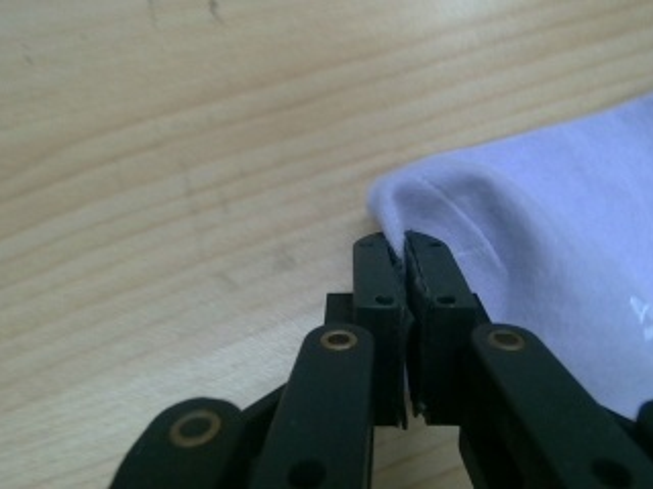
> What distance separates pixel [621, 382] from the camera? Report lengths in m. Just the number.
0.088
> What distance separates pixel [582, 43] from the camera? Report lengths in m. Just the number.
0.146
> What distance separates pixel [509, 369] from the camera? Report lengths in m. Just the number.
0.063
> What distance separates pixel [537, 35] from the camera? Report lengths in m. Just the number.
0.148
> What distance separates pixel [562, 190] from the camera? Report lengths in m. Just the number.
0.106
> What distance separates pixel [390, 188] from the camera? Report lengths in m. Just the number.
0.106
